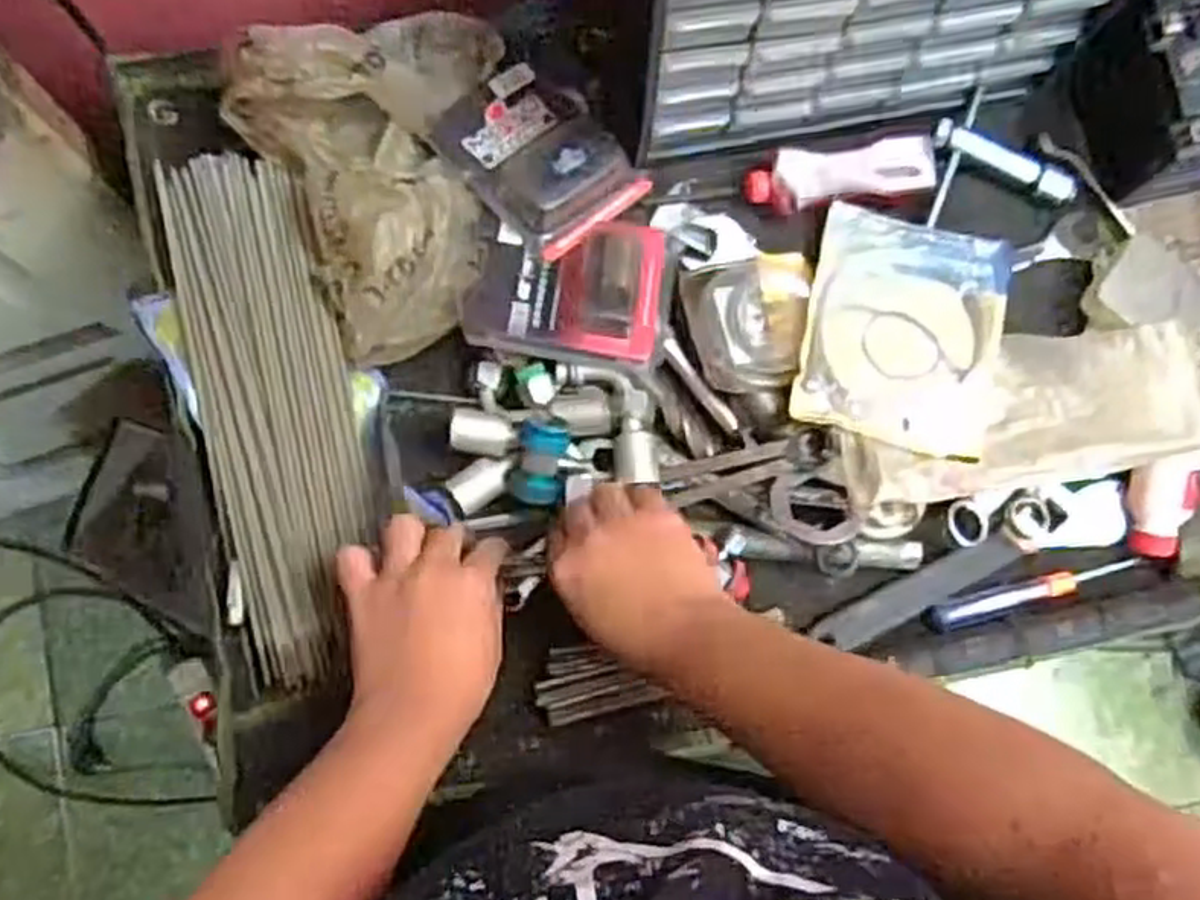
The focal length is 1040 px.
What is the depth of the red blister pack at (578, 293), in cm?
68.1
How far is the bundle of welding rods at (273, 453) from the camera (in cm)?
66.4
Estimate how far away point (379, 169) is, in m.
0.621
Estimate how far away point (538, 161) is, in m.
0.668
